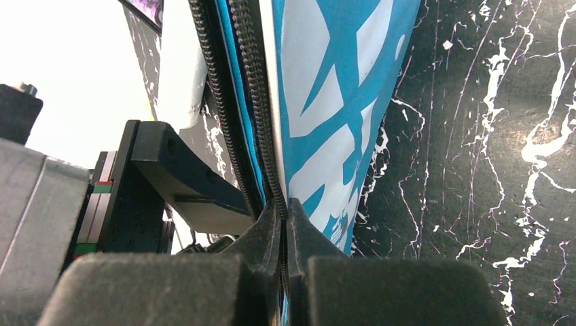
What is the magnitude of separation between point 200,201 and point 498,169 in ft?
0.741

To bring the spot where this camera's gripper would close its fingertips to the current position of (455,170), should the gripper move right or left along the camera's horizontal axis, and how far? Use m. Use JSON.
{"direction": "right", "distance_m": 0.146}

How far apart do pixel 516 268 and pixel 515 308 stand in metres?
0.042

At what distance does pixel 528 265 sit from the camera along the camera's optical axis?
0.239 meters

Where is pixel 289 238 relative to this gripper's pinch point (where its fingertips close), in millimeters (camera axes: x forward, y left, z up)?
(-57, -2, -3)

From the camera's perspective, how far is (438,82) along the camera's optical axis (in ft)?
0.779

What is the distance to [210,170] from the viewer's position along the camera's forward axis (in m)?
0.158

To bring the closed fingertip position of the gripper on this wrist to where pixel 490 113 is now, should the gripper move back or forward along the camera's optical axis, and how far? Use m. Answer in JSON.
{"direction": "forward", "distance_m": 0.071}

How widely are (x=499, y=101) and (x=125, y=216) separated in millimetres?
251

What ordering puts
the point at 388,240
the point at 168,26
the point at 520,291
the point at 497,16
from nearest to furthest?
the point at 497,16, the point at 520,291, the point at 388,240, the point at 168,26

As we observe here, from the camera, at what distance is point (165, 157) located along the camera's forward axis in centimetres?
12.5

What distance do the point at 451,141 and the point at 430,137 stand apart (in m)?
0.017

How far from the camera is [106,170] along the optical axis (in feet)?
0.395

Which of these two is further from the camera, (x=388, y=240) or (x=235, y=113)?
(x=388, y=240)

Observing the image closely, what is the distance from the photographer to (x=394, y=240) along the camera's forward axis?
322 millimetres

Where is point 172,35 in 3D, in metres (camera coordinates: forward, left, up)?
(0.379, 0.150, 0.169)

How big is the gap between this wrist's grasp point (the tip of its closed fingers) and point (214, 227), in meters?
0.064

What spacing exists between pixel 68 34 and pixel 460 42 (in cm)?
67.6

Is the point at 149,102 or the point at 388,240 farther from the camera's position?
the point at 149,102

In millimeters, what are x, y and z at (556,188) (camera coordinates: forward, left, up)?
(209, -193, -16)

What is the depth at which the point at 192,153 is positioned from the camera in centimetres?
14.6

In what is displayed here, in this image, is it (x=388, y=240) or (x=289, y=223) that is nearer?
(x=289, y=223)

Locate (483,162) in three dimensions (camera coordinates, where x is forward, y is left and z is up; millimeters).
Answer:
(235, -158, 3)

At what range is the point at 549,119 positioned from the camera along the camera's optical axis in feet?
0.650

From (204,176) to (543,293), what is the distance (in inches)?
11.22

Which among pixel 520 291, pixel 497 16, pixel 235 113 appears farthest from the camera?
pixel 520 291

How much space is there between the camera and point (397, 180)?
0.295 meters
